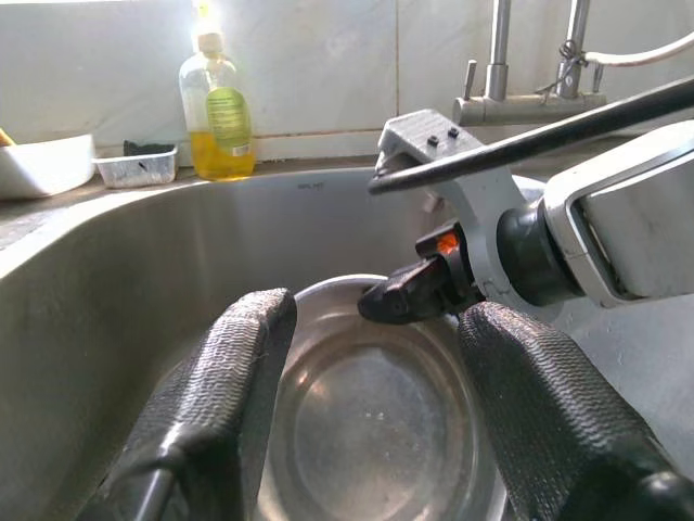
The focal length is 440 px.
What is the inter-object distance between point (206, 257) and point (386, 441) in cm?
36.1

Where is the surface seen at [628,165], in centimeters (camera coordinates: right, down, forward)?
(9.0, -3.1, 14.3)

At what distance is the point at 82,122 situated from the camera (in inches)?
20.67

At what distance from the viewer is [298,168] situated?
53.9 centimetres

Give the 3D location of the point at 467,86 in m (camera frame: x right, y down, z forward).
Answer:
(0.120, -0.180, 0.451)

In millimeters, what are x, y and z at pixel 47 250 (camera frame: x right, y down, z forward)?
(-227, -9, 328)

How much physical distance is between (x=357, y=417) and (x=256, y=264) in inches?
14.01

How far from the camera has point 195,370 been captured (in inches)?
2.55

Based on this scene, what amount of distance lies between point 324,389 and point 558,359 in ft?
0.571

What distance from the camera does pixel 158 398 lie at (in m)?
0.063

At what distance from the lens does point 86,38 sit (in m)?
0.493

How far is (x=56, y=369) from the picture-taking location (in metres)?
0.312

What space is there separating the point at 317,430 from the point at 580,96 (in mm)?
452

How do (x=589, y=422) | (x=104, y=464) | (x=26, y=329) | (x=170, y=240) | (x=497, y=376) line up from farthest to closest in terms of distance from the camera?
(x=170, y=240) → (x=104, y=464) → (x=26, y=329) → (x=497, y=376) → (x=589, y=422)

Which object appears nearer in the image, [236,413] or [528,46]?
[236,413]

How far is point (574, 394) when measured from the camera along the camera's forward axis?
64mm

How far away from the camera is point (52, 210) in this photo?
41.6cm

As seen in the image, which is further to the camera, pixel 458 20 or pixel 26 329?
pixel 458 20

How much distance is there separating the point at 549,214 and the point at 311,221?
0.397 meters

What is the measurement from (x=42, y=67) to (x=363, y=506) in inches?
22.62

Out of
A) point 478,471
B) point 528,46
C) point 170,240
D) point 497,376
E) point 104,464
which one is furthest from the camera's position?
point 528,46

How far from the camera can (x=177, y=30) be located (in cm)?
49.7

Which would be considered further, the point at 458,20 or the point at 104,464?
the point at 458,20
